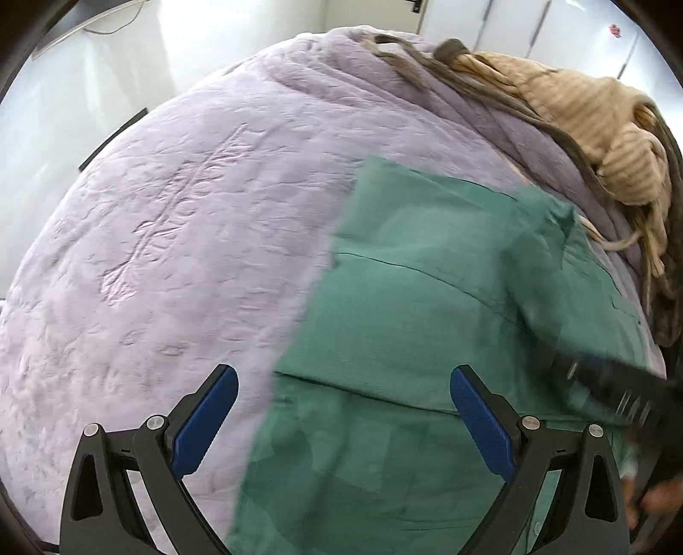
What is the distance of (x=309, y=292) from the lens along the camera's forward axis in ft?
0.652

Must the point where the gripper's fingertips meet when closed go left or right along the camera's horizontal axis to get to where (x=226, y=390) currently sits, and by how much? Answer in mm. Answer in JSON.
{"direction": "left", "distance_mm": 48}

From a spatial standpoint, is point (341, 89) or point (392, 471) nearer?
point (392, 471)

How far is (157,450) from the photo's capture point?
0.049 meters

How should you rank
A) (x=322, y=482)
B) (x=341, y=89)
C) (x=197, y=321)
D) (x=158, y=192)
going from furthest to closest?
(x=341, y=89)
(x=158, y=192)
(x=197, y=321)
(x=322, y=482)

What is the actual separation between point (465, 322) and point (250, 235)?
19.2cm

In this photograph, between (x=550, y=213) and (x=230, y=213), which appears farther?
(x=550, y=213)

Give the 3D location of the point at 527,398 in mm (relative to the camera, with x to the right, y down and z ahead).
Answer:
(161, 96, 174)

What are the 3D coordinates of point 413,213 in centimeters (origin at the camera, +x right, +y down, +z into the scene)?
(6.7, -7.2, 23.7)

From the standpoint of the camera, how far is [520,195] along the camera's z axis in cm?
27.8

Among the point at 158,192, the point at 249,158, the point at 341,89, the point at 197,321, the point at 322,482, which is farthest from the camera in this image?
the point at 341,89

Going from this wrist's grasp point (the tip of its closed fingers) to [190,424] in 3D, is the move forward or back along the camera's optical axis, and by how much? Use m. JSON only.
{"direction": "back", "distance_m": 0.066}

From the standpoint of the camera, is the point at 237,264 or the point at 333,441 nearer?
the point at 333,441

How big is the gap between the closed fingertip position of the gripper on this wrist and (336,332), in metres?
0.039

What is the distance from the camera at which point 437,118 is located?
1.217 feet

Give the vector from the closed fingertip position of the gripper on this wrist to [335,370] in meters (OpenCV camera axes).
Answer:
(-0.004, 0.015, 0.025)

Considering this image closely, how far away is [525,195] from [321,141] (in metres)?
0.278

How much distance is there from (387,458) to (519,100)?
577 millimetres

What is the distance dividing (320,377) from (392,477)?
83 mm

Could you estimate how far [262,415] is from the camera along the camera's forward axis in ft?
0.511

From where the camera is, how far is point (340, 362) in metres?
0.159

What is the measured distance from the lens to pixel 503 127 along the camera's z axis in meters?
0.341

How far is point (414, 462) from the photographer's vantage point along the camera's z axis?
14.2 centimetres

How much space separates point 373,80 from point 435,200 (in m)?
0.335

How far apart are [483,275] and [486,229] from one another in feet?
0.187

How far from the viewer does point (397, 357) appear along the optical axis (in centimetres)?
17.0

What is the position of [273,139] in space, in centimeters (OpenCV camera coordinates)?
(-8.6, -18.4, 27.7)
